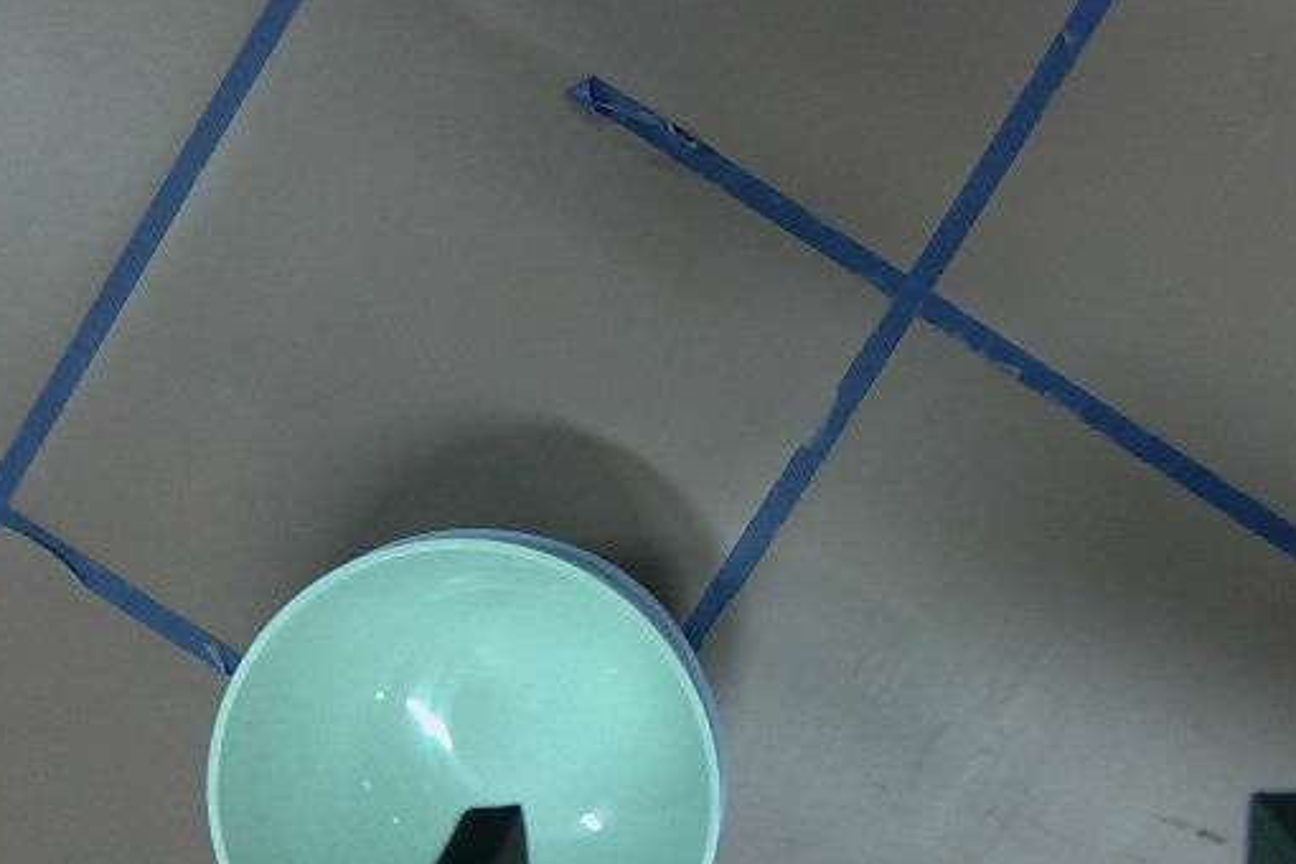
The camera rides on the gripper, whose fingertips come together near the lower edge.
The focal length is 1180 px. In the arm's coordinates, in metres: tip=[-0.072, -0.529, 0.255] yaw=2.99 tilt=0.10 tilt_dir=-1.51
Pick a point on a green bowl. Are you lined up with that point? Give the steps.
Green bowl: at (466, 667)
Where the gripper would land: (845, 555)
Error right in the picture ≈ -0.132 m
Error up in the picture ≈ -0.034 m
Picture right, in the arm's axes = (cos(yaw), sin(yaw)) = (cos(2.99), sin(2.99)) = (-0.989, 0.151)
Picture up, in the arm's axes = (-sin(yaw), cos(yaw)) = (-0.151, -0.989)
Move = error right * picture right + error up * picture up = -0.132 * (-0.989, 0.151) + (-0.034) * (-0.151, -0.989) = (0.136, 0.014) m
New position = tip + move = (-0.072, -0.529) + (0.136, 0.014) = (0.064, -0.515) m
Length of the move = sqrt(0.136^2 + 0.014^2) = 0.137 m
Lined up (within 0.02 m)? 0.137 >= 0.02, so no
